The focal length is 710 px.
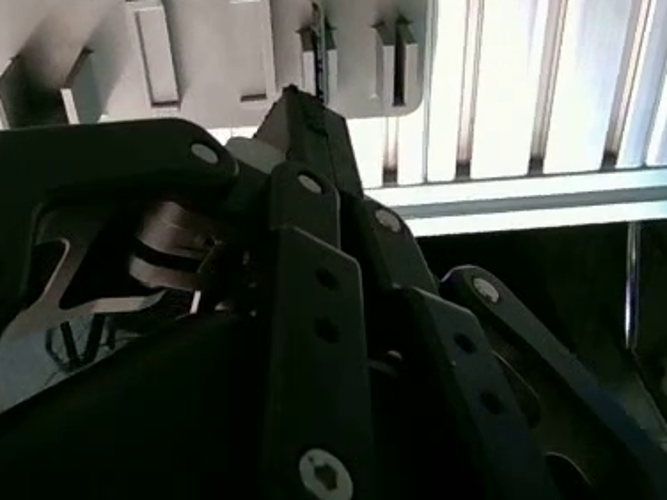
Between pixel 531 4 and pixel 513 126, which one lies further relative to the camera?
pixel 513 126

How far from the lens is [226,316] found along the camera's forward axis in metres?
0.092

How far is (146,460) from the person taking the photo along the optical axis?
0.069 meters

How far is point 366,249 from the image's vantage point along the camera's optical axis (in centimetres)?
12.2

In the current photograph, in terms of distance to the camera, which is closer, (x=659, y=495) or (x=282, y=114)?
(x=659, y=495)

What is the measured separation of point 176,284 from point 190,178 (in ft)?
0.057

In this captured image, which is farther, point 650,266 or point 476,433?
point 650,266

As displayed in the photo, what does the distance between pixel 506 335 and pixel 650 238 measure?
1.298 meters

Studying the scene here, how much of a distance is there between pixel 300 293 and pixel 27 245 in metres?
0.034

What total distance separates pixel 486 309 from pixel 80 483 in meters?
0.077

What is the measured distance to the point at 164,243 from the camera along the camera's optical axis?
0.110 meters

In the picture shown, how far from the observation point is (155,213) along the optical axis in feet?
0.350

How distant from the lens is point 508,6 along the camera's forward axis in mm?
334

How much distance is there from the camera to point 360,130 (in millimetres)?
369

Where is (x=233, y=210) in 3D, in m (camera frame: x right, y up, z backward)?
(-0.016, 0.006, -0.112)

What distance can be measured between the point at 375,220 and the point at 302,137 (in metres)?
0.026

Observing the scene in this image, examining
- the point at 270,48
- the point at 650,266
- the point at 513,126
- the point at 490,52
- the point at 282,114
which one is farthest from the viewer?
the point at 650,266

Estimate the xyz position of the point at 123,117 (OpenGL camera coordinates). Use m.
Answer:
(-0.106, 0.067, -0.343)

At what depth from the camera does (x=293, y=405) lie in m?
0.075

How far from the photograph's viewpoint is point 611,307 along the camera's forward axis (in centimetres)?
145.9

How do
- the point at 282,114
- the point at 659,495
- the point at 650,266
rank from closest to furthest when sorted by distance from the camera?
the point at 659,495
the point at 282,114
the point at 650,266

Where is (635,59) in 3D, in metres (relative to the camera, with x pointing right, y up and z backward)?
(0.150, 0.095, -0.359)

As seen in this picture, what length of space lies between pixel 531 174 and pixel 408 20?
121 millimetres
